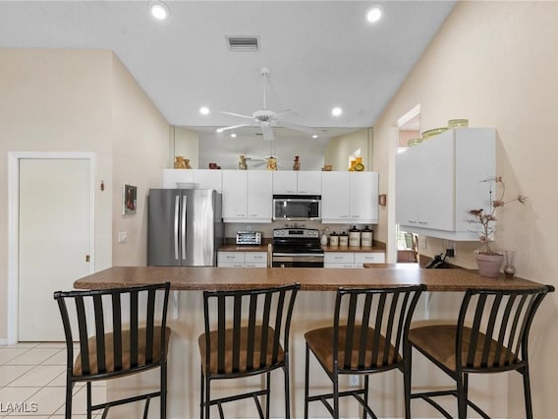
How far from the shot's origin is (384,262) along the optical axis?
419cm

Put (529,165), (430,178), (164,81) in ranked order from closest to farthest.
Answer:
(529,165) < (430,178) < (164,81)

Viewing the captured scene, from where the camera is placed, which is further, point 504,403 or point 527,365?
point 504,403

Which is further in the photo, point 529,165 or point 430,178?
point 430,178

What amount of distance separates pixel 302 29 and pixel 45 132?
113 inches

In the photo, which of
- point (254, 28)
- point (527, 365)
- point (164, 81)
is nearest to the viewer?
point (527, 365)

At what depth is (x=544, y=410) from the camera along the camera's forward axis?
5.16 feet

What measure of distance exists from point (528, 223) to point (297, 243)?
3.25m

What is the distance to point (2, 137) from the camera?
3066 millimetres

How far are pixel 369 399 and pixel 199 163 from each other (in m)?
4.13

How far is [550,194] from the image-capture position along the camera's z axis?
1554 mm

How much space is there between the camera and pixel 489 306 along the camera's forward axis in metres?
1.88

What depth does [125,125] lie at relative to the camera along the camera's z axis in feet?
10.9

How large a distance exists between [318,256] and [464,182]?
2554 millimetres

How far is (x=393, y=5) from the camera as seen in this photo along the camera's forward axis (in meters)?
2.44

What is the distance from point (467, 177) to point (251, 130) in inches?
136

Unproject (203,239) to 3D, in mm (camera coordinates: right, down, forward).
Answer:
(-1049, 421, 3980)

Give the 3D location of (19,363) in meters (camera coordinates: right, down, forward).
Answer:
(-2.46, 1.46, 2.72)

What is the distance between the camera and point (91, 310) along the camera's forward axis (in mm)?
3026

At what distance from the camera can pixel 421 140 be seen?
2.41 m

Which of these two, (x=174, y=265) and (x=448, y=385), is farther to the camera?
(x=174, y=265)

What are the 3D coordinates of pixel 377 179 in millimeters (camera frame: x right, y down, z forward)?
(1579, -477, 4488)

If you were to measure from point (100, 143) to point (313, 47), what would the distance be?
2464 mm
